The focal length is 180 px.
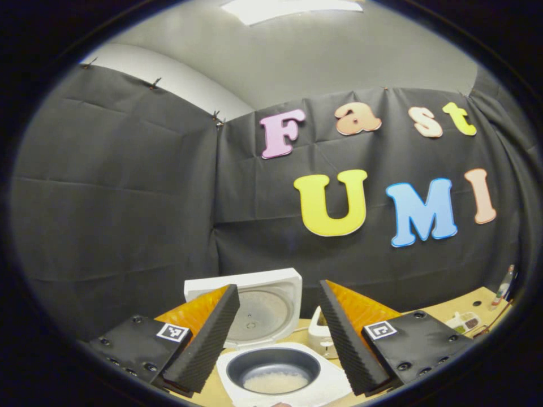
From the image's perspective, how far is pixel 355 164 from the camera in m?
0.758

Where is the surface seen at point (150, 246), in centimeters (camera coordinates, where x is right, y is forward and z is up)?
(-56.0, 67.9, -22.1)

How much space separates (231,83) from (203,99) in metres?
0.701

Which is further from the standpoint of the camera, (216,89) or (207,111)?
(216,89)

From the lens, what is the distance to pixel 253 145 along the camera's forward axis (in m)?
1.088

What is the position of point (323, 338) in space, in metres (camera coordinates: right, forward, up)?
(0.151, 0.376, -0.458)

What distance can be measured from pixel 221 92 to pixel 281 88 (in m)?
0.921

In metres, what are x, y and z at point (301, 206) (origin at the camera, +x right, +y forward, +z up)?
(0.140, 0.845, -0.014)

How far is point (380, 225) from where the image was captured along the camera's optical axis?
0.664 metres

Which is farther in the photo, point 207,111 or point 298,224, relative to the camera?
point 207,111

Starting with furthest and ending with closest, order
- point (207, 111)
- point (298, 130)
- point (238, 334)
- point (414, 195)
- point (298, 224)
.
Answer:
point (207, 111) → point (298, 130) → point (298, 224) → point (414, 195) → point (238, 334)

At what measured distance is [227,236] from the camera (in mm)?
1022

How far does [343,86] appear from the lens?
6.334 ft

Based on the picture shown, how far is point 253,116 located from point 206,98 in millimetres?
1337

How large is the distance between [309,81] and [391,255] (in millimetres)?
2611

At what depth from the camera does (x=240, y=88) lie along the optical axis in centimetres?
229.0

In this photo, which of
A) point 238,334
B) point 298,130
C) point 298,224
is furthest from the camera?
point 298,130

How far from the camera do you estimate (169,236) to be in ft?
2.600

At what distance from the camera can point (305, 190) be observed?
0.851 metres

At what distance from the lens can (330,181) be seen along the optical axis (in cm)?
80.9

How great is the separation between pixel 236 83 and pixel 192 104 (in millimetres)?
1702

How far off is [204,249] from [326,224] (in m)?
0.705

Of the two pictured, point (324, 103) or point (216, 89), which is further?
point (216, 89)
